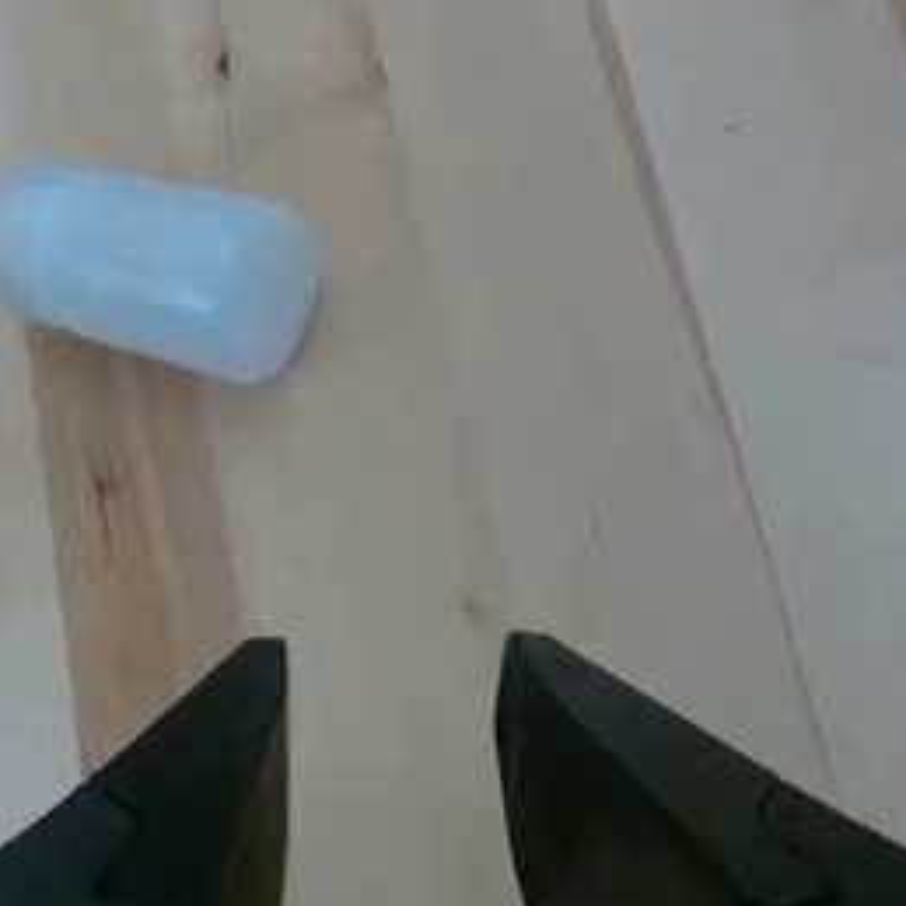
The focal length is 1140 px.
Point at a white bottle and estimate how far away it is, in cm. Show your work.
Pixel: (131, 260)
Edges: (128, 348), (168, 188)
Size in the image = sqrt((168 - 128)^2 + (348 - 188)^2) = 165 px
Actual size ≈ 3.0 cm
Depth = focal length * actual size / size in the image = 1140 * 3.0 / 165 = 20.7 cm
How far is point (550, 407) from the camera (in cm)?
20.2
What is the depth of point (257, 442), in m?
0.22
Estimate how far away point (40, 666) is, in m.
0.23
